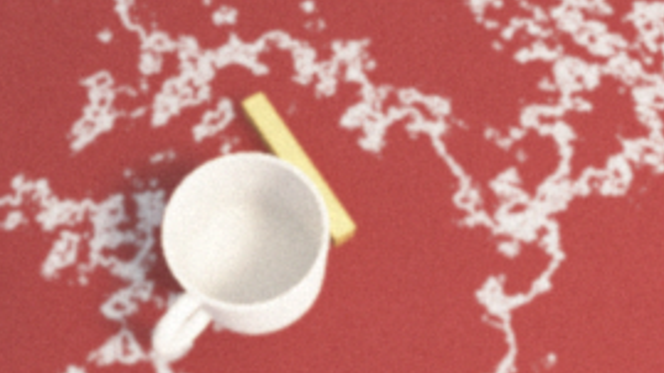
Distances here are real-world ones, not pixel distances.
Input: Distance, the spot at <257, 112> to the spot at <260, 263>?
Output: 4.1 inches.
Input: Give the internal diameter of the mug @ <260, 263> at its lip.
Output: 3.4 inches.
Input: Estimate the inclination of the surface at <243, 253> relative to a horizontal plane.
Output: 0 degrees.
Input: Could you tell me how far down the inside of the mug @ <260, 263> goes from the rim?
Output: 2.8 inches.
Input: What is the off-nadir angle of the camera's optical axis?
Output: 23 degrees.
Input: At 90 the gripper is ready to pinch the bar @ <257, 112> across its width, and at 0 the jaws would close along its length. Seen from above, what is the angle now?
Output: 58 degrees.
